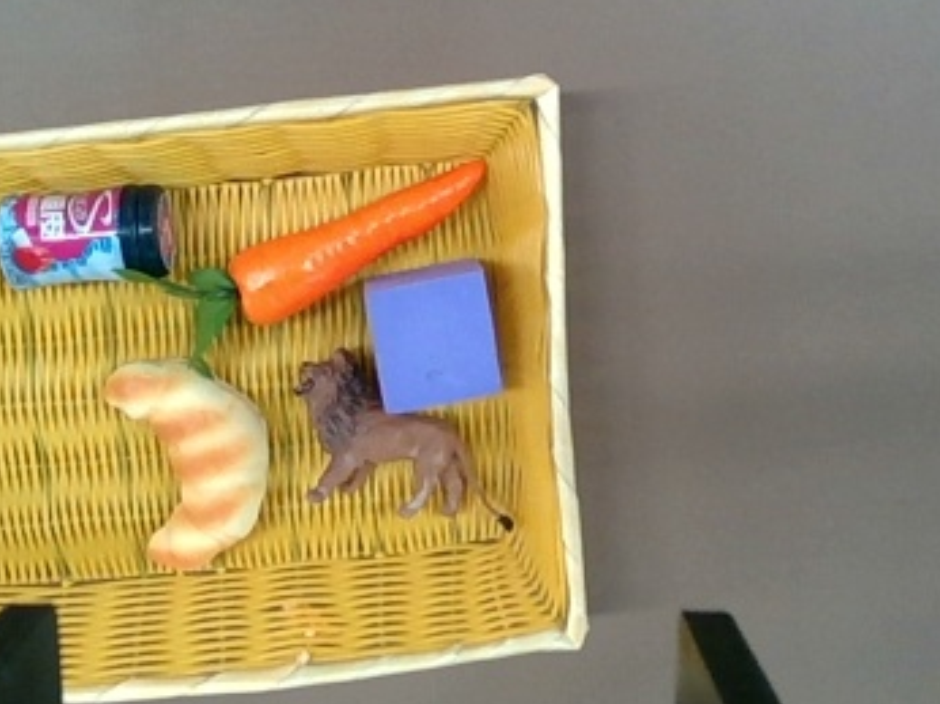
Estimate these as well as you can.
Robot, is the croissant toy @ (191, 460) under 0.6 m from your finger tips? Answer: yes
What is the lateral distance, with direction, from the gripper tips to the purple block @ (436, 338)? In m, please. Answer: right by 0.008 m
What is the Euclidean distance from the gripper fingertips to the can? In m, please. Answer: 0.391 m
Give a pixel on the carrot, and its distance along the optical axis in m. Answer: (357, 243), 0.534 m
